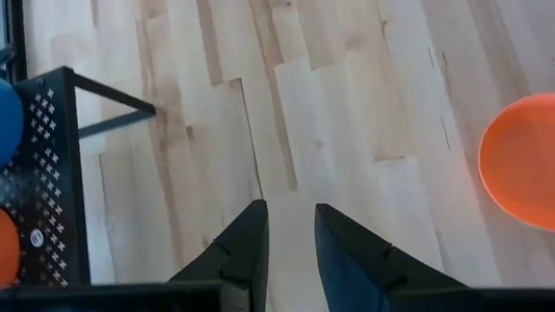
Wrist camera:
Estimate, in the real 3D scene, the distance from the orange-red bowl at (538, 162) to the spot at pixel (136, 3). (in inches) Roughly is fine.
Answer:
~21 in
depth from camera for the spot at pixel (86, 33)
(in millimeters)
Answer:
~504 mm
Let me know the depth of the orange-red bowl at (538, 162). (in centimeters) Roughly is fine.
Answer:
~33 cm
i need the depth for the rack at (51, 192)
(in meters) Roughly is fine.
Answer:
~0.29 m
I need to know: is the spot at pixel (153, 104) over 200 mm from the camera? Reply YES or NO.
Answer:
YES
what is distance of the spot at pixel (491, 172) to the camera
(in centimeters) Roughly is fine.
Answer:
~34 cm
